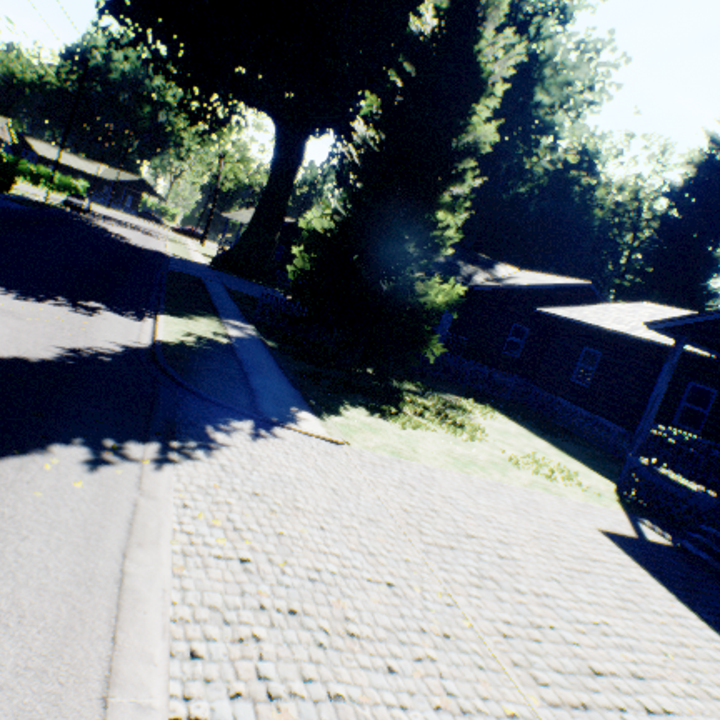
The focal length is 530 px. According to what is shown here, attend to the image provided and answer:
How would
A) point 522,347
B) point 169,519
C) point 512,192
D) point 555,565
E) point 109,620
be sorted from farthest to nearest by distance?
point 512,192
point 522,347
point 555,565
point 169,519
point 109,620

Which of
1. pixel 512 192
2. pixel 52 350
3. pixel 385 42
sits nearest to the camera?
pixel 52 350

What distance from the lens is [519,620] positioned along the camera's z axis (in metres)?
6.43

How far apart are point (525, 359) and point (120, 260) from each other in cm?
2063

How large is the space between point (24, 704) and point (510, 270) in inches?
1204

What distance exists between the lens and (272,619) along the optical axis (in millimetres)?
4691

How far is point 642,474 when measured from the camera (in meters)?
14.5

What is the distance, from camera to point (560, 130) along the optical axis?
38.3m

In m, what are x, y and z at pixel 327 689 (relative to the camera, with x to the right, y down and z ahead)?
(-0.25, 2.44, 4.19)

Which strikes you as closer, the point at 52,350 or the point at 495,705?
the point at 495,705

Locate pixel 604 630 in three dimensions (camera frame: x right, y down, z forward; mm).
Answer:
(2972, 3281, 6985)

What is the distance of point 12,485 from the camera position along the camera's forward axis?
5.13 metres

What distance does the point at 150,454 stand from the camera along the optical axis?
6.84 meters

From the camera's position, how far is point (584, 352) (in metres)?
23.7

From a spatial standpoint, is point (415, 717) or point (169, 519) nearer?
point (415, 717)

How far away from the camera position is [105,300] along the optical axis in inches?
586

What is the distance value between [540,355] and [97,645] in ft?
87.5

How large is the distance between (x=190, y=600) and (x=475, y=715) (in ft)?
8.21

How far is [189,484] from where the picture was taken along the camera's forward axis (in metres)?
6.46

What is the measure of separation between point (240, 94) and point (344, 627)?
41.7 m

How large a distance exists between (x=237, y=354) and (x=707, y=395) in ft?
85.6

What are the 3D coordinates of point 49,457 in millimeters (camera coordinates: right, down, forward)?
(-3455, 1067, 5854)

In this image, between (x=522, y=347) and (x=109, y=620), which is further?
(x=522, y=347)
